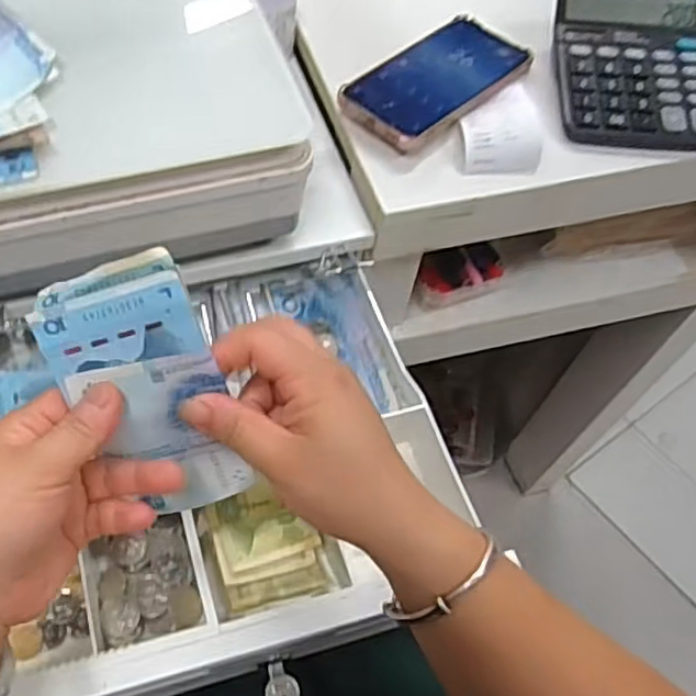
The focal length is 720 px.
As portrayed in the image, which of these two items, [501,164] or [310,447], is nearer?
[310,447]

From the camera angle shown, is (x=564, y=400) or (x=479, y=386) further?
(x=479, y=386)

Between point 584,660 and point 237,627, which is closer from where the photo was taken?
point 584,660

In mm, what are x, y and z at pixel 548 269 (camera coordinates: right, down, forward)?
(186, -74, 715)

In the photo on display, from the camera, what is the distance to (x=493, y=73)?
0.58 m

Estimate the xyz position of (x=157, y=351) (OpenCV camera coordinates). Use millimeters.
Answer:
(-86, 2, 315)

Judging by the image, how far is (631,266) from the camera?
0.73 meters

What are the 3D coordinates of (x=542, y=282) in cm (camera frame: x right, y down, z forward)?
(18.1, -6.2, 71.7)

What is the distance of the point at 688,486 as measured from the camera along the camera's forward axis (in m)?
1.19

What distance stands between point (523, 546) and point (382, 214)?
0.84 meters

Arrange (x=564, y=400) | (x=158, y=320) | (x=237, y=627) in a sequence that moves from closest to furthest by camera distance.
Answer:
(x=158, y=320) < (x=237, y=627) < (x=564, y=400)

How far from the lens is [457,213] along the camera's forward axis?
1.763 ft

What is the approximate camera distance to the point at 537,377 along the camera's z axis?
115.9cm

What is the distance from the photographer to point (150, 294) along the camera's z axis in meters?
0.30

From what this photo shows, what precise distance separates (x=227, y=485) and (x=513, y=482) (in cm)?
90.0

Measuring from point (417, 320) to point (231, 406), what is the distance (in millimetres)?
372

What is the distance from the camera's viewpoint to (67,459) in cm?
29.0

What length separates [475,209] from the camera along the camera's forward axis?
54.1 cm

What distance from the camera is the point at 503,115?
21.57 inches

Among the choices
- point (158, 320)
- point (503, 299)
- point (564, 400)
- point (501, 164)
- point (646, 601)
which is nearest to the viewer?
point (158, 320)

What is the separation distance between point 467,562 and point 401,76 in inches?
15.16

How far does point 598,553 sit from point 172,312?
3.380ft

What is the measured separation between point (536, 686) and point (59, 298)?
0.28m
